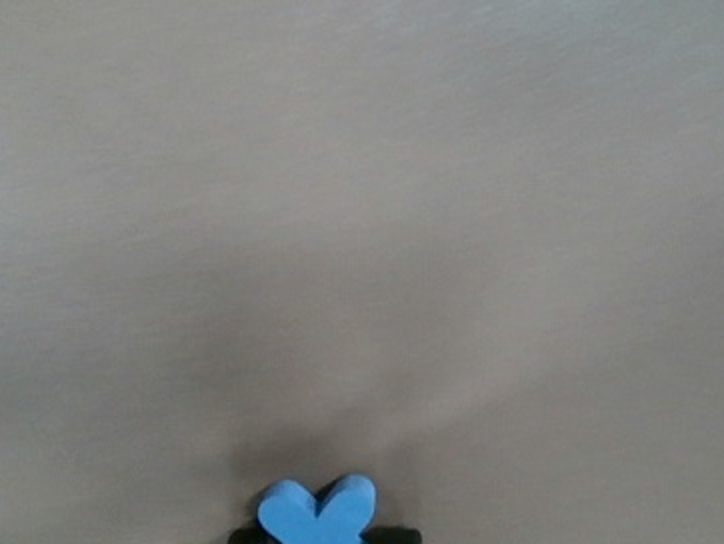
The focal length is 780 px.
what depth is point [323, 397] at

~15.2 cm

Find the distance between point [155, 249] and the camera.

~14.6 cm

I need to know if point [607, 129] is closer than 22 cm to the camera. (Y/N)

Y

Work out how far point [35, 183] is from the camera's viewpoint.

~14.4 cm

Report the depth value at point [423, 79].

~14.3 cm

